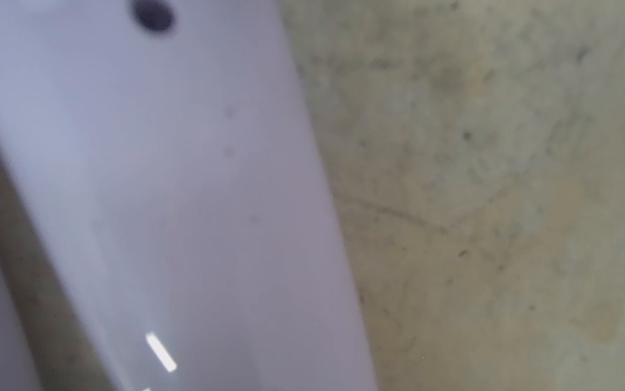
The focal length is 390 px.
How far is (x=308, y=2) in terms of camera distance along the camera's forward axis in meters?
0.07

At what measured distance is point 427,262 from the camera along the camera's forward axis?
73 millimetres

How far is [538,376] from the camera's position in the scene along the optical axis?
0.07 meters

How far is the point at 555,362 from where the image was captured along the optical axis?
73mm

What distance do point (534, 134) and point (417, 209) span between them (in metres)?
0.02

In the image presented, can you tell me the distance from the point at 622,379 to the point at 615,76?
5.6 cm

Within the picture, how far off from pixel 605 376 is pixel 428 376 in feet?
0.12

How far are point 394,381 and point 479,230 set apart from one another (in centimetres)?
3.5

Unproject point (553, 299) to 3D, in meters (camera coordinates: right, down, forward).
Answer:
(0.047, 0.019, 0.071)

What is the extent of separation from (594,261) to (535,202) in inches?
0.65

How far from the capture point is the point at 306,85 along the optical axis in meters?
0.07

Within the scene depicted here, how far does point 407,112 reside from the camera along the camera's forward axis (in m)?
0.07

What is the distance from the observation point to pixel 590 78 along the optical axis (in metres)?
0.06

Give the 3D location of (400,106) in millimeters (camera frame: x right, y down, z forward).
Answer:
(15, -13, 68)

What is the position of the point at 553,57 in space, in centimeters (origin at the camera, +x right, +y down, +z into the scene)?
(3.8, -2.0, 6.4)

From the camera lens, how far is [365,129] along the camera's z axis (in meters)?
0.07

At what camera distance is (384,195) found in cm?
7.1

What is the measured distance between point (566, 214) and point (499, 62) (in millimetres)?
28
